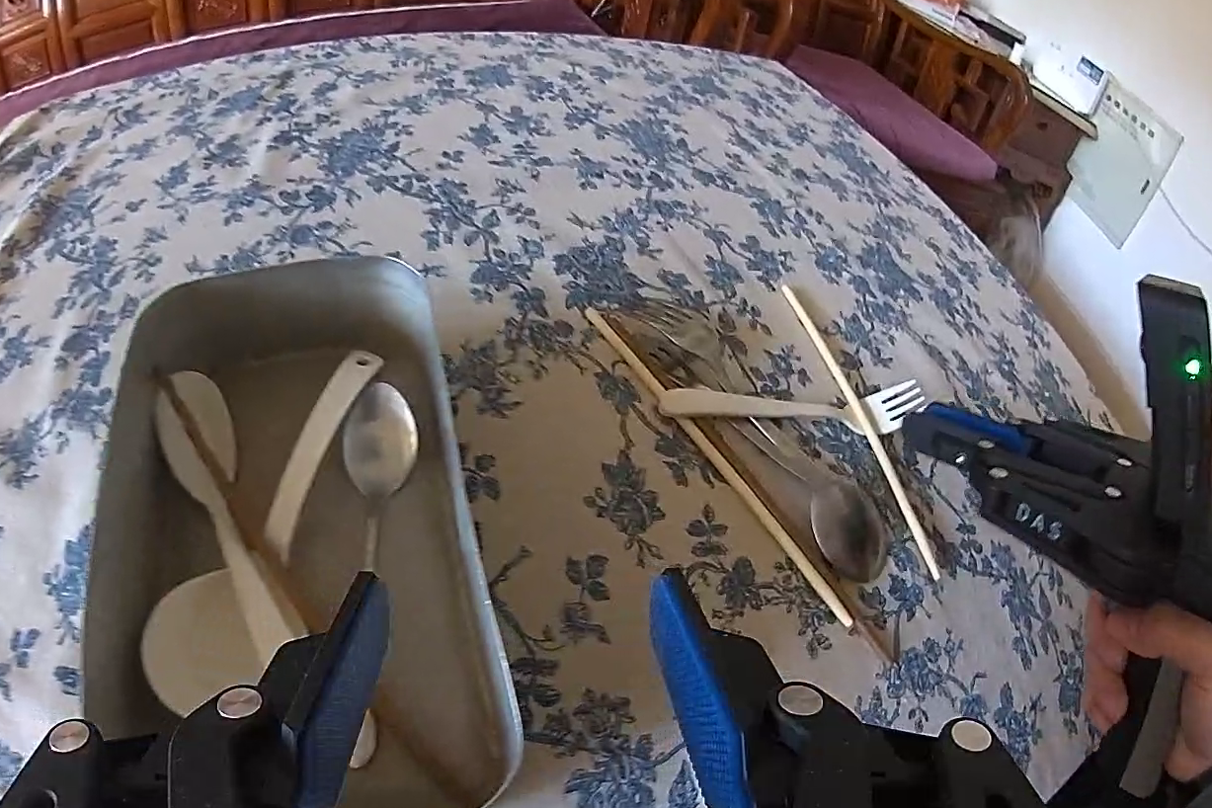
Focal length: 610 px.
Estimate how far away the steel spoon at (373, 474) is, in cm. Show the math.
True size ≈ 2.5 cm
Edges: (348, 476), (410, 473)
Apparent size = √((410 - 348)² + (476 - 473)²) = 62 px
Depth = focal length · true size / apparent size = 610 · 2.5 / 62 = 24.6 cm
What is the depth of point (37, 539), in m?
0.200
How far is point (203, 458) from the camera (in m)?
0.214
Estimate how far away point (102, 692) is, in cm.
13.2
